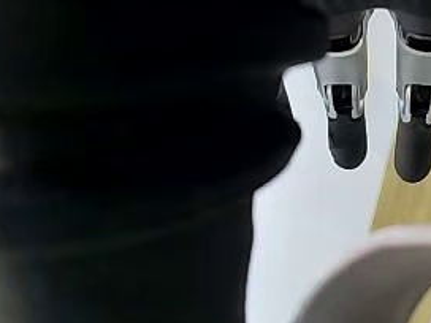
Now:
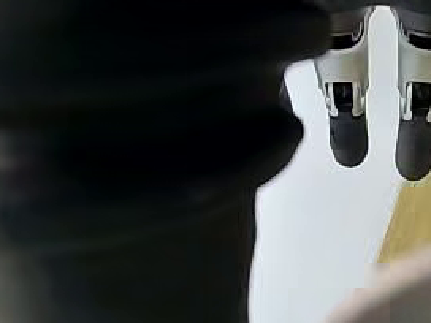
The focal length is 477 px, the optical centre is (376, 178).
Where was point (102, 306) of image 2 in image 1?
on the gripper
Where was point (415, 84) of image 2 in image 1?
on the gripper
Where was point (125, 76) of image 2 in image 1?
on the gripper
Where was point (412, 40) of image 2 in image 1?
on the gripper
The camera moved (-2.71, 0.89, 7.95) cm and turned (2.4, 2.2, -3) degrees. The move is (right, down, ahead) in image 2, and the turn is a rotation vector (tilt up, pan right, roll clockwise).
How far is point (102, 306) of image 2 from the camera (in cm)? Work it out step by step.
Same point in image 1: it moves with the camera, so can't triangulate
Depth by eye: about 5.1 cm
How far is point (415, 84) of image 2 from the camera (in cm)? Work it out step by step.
Same point in image 1: it moves with the camera, so can't triangulate
Depth by eye: about 13.1 cm
